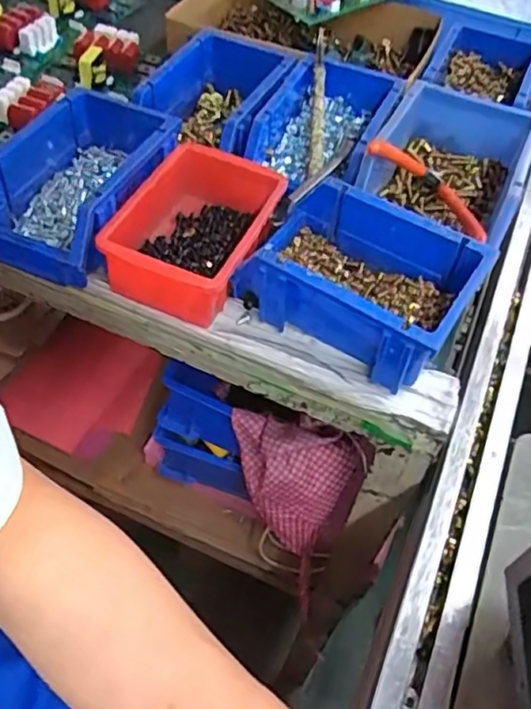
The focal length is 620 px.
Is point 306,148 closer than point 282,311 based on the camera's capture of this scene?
No

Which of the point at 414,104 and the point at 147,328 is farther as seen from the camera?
the point at 414,104

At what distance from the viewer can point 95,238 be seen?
1.448 feet

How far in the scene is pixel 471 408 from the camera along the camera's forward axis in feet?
1.562

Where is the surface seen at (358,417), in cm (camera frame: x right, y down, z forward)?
(6.8, 4.6, 45.2)

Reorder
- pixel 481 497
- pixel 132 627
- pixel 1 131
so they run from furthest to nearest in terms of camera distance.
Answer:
pixel 1 131 > pixel 481 497 > pixel 132 627

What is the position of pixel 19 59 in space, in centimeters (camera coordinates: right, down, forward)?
(-27.1, -32.5, 68.5)

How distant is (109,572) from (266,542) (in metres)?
0.446

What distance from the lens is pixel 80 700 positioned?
292 mm

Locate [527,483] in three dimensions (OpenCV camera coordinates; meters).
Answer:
(0.185, 0.091, 0.441)

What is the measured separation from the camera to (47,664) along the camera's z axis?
303 mm

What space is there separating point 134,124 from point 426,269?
0.904 ft

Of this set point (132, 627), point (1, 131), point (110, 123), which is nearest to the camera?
point (132, 627)

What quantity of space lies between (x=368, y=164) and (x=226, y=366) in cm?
19.6

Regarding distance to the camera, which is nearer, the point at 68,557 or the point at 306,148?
the point at 68,557

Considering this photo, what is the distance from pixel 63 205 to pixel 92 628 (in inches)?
13.43

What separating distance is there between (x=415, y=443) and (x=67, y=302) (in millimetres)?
291

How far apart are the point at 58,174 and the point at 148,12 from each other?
0.423m

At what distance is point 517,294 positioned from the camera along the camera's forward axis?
1.859 ft

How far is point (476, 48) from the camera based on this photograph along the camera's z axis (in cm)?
69.7

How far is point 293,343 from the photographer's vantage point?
46.9 centimetres

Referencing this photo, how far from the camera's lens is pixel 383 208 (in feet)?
1.494

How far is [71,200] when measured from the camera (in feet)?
1.685
